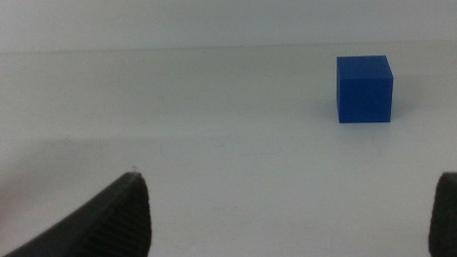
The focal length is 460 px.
**Question:** Determine whether the blue cube seen at (365,88) is narrower than 3 cm. (yes/no)
**Answer:** No.

**Question:** Could you estimate how far the blue cube seen at (365,88) is from the camera?
**Answer:** ~43.4 cm.

